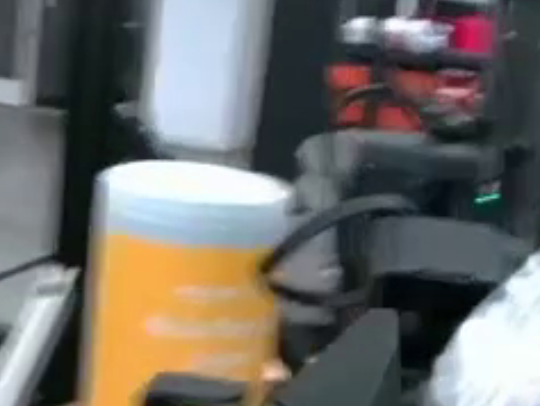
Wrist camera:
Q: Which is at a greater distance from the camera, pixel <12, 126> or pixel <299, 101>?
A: That would be pixel <12, 126>.
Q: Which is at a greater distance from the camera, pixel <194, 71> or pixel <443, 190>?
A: That would be pixel <194, 71>.
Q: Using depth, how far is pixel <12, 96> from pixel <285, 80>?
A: Roughly 1.99 m in a straight line.
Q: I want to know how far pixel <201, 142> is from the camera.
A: 5.27 m, roughly.
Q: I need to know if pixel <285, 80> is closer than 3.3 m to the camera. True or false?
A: False.
